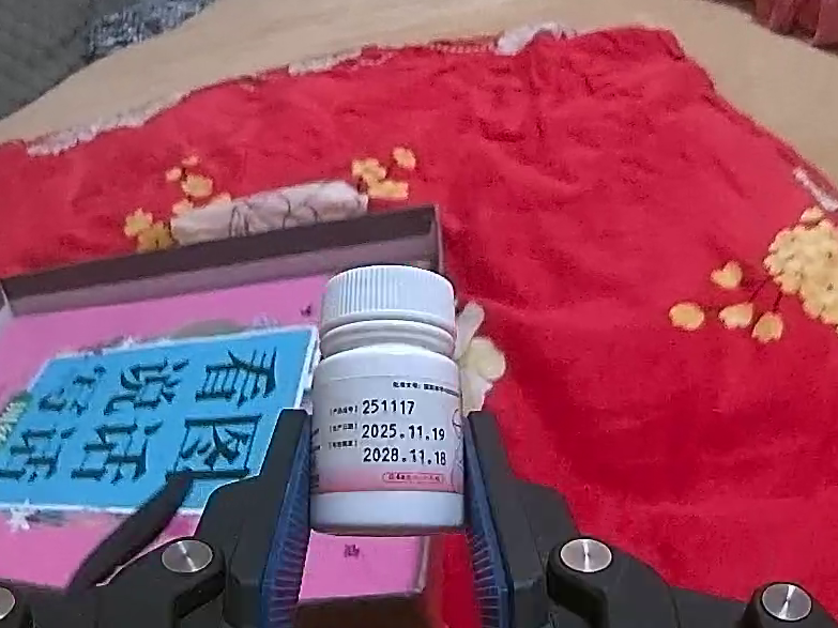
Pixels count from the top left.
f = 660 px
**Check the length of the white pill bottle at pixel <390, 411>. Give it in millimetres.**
roughly 46 millimetres

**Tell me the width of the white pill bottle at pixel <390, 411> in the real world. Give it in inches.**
roughly 1.0 inches

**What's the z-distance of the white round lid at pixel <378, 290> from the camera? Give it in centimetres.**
roughly 11.6 centimetres

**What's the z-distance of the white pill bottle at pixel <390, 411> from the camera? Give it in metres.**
roughly 0.107 metres

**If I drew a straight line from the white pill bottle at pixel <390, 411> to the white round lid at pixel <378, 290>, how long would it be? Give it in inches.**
roughly 0.8 inches

